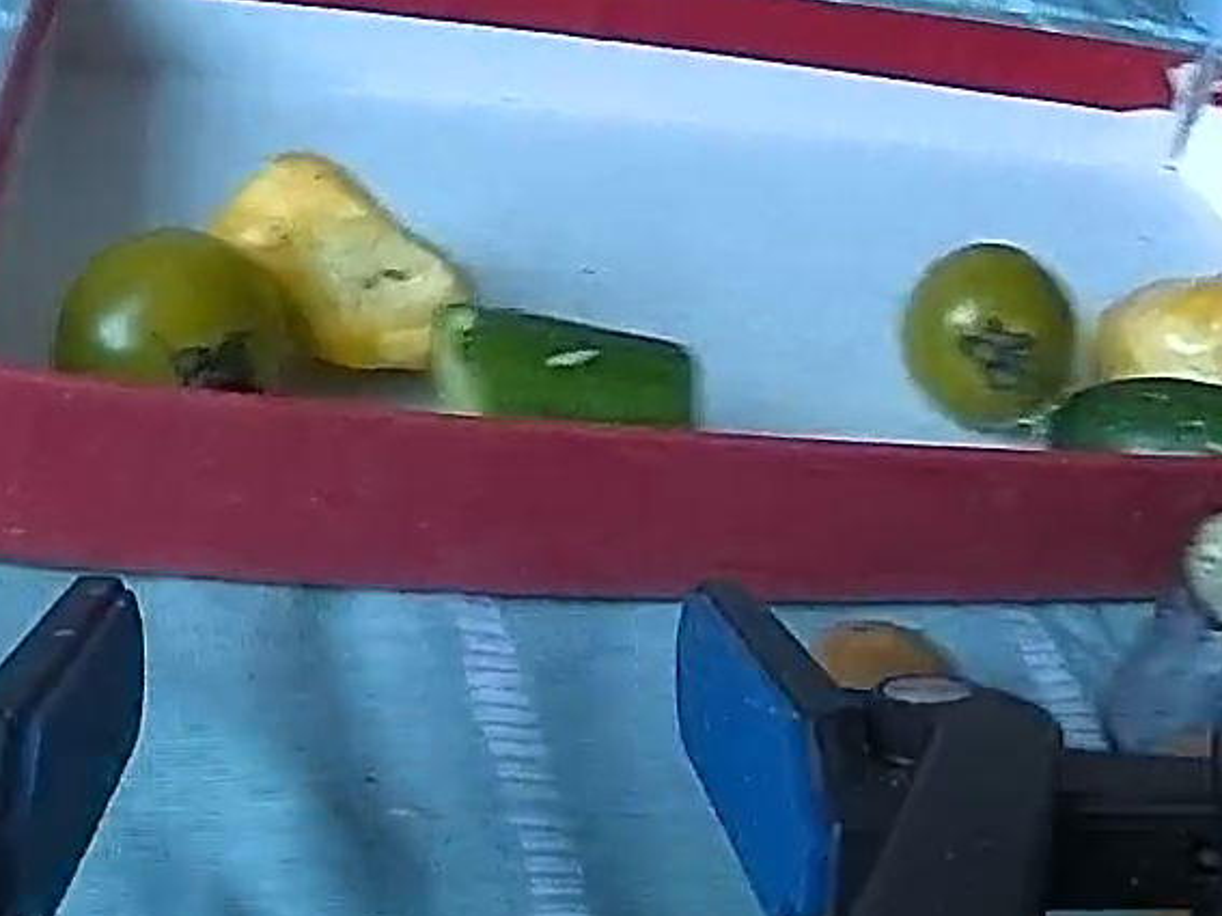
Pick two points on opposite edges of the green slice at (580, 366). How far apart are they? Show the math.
True span ≈ 3.8 cm
Edge pixels: (434, 357), (694, 374)
Apparent span = √((694 - 434)² + (374 - 357)²) = 261 px
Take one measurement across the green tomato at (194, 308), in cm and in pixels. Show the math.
True span ≈ 3.3 cm
Edge pixels: (58, 304), (282, 311)
Apparent span = √((282 - 58)² + (311 - 304)²) = 224 px
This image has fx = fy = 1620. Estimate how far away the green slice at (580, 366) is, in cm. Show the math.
Depth = focal length × true span / apparent span = 1620 × 3.8 / 261 = 23.6 cm
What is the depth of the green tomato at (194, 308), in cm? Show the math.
Depth = focal length × true span / apparent span = 1620 × 3.3 / 224 = 23.9 cm
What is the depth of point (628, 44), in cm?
39.1
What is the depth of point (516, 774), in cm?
20.0
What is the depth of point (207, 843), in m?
0.182
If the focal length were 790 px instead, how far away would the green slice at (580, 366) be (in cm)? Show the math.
Depth = focal length × true span / apparent span = 790 × 3.8 / 261 = 11.5 cm
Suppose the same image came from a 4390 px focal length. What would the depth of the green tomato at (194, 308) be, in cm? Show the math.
Depth = focal length × true span / apparent span = 4390 × 3.3 / 224 = 64.7 cm
